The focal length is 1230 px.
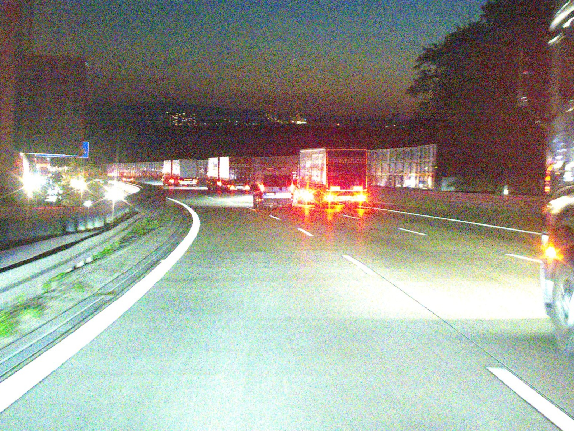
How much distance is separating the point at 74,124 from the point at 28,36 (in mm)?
1980

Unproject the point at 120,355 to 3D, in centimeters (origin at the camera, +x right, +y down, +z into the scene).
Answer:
(-157, 130, 1154)

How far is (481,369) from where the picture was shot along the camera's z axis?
34.7 ft

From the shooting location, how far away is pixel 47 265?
48.7 ft

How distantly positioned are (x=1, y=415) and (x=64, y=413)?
0.43 meters

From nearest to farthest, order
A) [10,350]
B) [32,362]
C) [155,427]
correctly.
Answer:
[155,427]
[32,362]
[10,350]

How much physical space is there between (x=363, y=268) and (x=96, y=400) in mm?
14798

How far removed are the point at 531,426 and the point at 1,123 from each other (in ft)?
53.8

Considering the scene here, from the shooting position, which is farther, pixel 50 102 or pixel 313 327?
pixel 50 102

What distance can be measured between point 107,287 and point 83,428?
37.5ft

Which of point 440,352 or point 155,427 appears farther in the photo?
point 440,352

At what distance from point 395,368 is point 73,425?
11.3 ft

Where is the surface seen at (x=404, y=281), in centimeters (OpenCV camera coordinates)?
(198, 110, 2070)

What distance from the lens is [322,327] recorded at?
45.3 ft

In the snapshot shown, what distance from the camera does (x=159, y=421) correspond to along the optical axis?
27.2 feet

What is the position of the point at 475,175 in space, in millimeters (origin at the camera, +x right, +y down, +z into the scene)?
(12281, -2594, 79945)

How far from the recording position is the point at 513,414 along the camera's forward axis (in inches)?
339

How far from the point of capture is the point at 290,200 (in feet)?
237

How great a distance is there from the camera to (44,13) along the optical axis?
2153 centimetres

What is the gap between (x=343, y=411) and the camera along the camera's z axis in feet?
28.3

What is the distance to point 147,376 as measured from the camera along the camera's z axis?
10210 millimetres

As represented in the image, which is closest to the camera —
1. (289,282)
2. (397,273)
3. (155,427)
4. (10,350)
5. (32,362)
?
(155,427)

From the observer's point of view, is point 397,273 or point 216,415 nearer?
point 216,415
